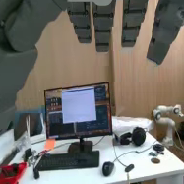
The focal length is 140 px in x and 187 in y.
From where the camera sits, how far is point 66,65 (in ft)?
8.781

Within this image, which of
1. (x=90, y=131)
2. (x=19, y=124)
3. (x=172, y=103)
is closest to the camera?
(x=90, y=131)

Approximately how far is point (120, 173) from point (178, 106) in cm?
229.2

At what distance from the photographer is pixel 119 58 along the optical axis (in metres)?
2.559

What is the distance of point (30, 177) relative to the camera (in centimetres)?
84.5

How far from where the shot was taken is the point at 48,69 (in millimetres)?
2657

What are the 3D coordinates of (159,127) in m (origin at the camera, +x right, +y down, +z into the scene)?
(1.376, 0.542, 2.677)

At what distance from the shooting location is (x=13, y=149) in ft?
4.192

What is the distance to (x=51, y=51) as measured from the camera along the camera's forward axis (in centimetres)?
265.1

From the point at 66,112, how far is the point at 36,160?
350mm

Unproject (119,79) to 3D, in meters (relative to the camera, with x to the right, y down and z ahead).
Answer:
(0.525, -0.182, 2.566)

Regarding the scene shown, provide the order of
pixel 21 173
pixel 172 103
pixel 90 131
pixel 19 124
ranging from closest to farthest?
pixel 21 173
pixel 90 131
pixel 19 124
pixel 172 103

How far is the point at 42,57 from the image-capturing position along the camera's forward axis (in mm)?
2643

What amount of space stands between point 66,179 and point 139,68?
88.04 inches

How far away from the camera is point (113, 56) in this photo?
2.561 metres

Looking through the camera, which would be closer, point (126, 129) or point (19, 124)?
point (126, 129)

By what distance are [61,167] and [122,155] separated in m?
0.425

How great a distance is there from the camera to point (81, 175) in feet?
2.659

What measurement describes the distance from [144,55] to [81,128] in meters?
2.034

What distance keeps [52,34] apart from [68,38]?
0.306 m

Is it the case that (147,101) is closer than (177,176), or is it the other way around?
(177,176)

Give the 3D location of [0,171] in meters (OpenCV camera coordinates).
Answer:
(-0.614, 0.404, 0.900)

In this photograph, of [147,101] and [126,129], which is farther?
[147,101]
